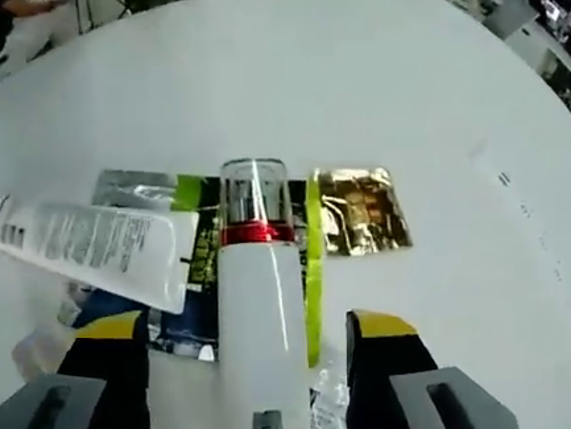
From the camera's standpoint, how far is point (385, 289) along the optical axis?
0.549 feet

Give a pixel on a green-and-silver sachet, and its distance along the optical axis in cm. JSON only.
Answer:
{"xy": [139, 190], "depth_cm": 17.6}

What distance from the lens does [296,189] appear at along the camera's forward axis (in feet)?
0.624

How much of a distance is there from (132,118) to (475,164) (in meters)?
0.329

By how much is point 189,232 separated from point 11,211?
0.137 meters

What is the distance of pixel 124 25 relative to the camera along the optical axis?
0.969 ft

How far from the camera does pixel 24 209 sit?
12.9 cm

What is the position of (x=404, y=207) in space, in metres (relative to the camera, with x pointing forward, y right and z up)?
(0.196, 0.089, 0.004)

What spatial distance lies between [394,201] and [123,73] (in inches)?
11.70

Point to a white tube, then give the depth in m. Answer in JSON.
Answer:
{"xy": [92, 243], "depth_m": 0.136}

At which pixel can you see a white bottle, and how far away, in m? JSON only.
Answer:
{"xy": [260, 322], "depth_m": 0.114}

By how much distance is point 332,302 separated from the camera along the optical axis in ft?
0.526

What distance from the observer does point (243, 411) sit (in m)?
0.097

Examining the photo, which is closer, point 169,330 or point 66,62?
point 169,330

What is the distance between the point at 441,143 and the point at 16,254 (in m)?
0.364

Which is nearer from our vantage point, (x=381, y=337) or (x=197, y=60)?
(x=381, y=337)

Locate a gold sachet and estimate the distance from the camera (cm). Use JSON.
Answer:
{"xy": [356, 210], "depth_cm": 18.9}

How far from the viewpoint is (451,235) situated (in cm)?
19.0

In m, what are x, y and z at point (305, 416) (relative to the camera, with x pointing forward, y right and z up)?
(0.100, 0.012, -0.090)

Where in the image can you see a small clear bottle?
[327, 386]

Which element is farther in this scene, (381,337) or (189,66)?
(189,66)

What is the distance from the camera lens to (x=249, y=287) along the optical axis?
0.395 ft

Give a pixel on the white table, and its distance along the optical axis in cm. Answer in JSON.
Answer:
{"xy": [449, 98], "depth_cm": 27.4}
